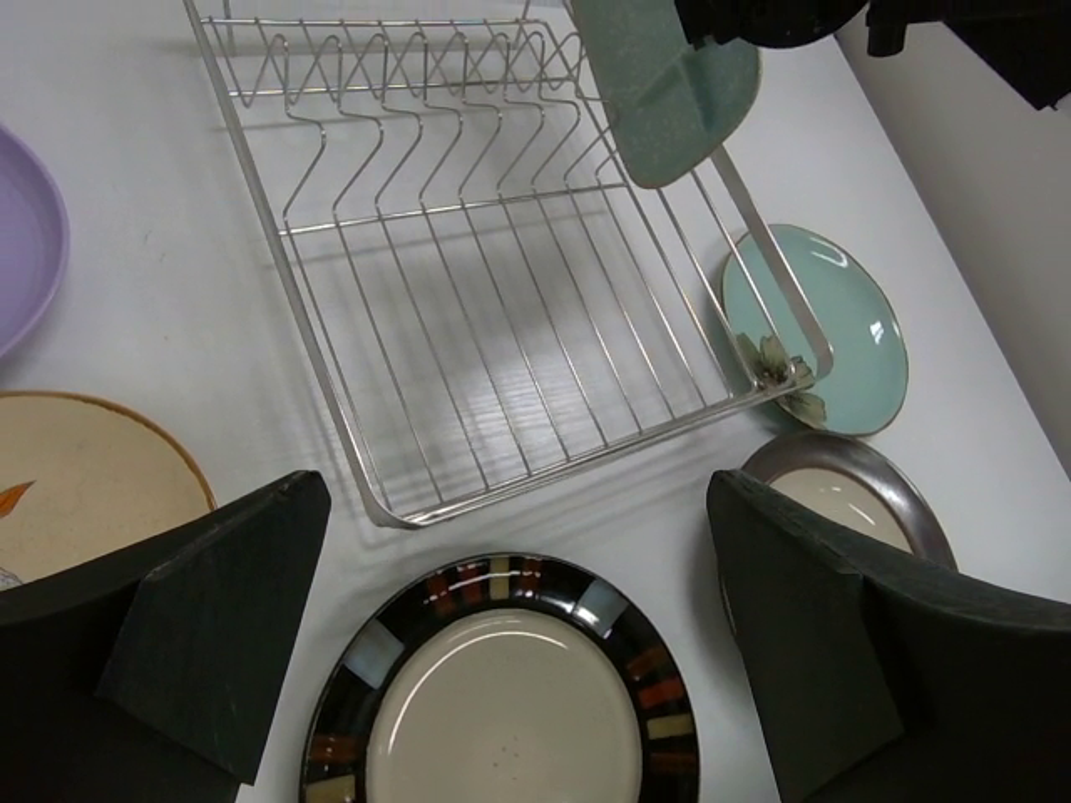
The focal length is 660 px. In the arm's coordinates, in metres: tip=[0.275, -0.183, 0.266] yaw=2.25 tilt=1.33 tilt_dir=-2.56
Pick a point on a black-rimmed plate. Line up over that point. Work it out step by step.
Black-rimmed plate: at (502, 703)
Spot straight below the gripper: (376, 609)
Offset right in the picture ≈ 0.077 m
Offset up in the picture ≈ -0.047 m
Picture right, in the arm's axes = (cos(yaw), sin(yaw)) = (cos(2.25), sin(2.25)) = (-0.628, 0.778)
Picture up, in the arm's axes = (-sin(yaw), cos(yaw)) = (-0.778, -0.628)
Move = offset right × picture right + offset up × picture up = 0.077 × (-0.628, 0.778) + (-0.047) × (-0.778, -0.628) = (-0.012, 0.089) m
Target = tip + move = (0.275, -0.183) + (-0.012, 0.089) = (0.263, -0.094) m
Length of the move = √((-0.012)² + 0.089²) = 0.090 m
Lined up to begin with (within 0.02 m)? 0.090 ≥ 0.02, so no
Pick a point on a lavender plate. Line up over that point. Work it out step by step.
Lavender plate: at (25, 235)
Spot straight below the gripper: (376, 609)
Offset right in the picture ≈ -0.212 m
Offset up in the picture ≈ 0.196 m
Picture right, in the arm's axes = (cos(yaw), sin(yaw)) = (cos(2.25), sin(2.25)) = (-0.628, 0.778)
Picture up, in the arm's axes = (-sin(yaw), cos(yaw)) = (-0.778, -0.628)
Move = offset right × picture right + offset up × picture up = -0.212 × (-0.628, 0.778) + 0.196 × (-0.778, -0.628) = (-0.019, -0.288) m
Target = tip + move = (0.275, -0.183) + (-0.019, -0.288) = (0.256, -0.471) m
Length of the move = √((-0.019)² + (-0.288)²) = 0.289 m
Lined up to begin with (within 0.02 m)? 0.289 ≥ 0.02, so no
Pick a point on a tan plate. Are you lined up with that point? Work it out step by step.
Tan plate: at (84, 485)
Spot straight below the gripper: (376, 609)
Offset right in the picture ≈ -0.152 m
Offset up in the picture ≈ 0.056 m
Picture right, in the arm's axes = (cos(yaw), sin(yaw)) = (cos(2.25), sin(2.25)) = (-0.628, 0.778)
Picture up, in the arm's axes = (-sin(yaw), cos(yaw)) = (-0.778, -0.628)
Move = offset right × picture right + offset up × picture up = -0.152 × (-0.628, 0.778) + 0.056 × (-0.778, -0.628) = (0.052, -0.153) m
Target = tip + move = (0.275, -0.183) + (0.052, -0.153) = (0.327, -0.336) m
Length of the move = √(0.052² + (-0.153)²) = 0.162 m
Lined up (within 0.02 m)? 0.162 ≥ 0.02, so no
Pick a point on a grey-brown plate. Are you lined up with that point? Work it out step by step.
Grey-brown plate: at (845, 485)
Spot straight below the gripper: (376, 609)
Offset right in the picture ≈ 0.349 m
Offset up in the picture ≈ 0.105 m
Picture right, in the arm's axes = (cos(yaw), sin(yaw)) = (cos(2.25), sin(2.25)) = (-0.628, 0.778)
Picture up, in the arm's axes = (-sin(yaw), cos(yaw)) = (-0.778, -0.628)
Move = offset right × picture right + offset up × picture up = 0.349 × (-0.628, 0.778) + 0.105 × (-0.778, -0.628) = (-0.301, 0.206) m
Target = tip + move = (0.275, -0.183) + (-0.301, 0.206) = (-0.026, 0.023) m
Length of the move = √((-0.301)² + 0.206²) = 0.365 m
Lined up (within 0.02 m)? 0.365 ≥ 0.02, so no
